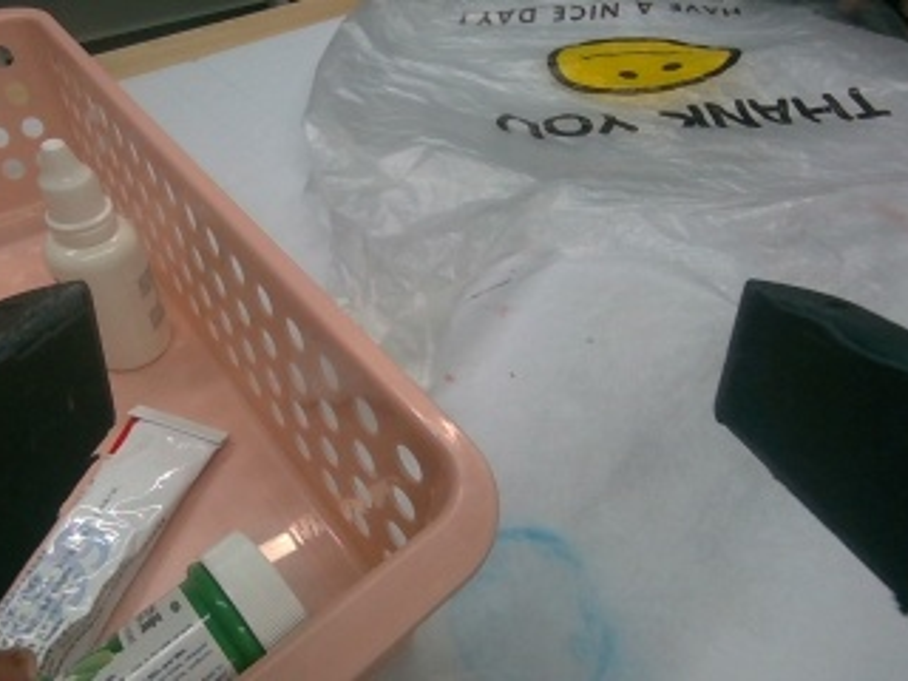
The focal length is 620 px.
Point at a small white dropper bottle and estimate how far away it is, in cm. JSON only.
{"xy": [100, 256], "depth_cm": 19.4}
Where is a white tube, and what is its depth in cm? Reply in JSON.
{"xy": [100, 540], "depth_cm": 17.2}
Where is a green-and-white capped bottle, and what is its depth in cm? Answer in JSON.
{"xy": [208, 611], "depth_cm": 13.3}
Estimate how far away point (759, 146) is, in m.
0.34
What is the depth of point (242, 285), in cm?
16.7
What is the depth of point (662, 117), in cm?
35.5
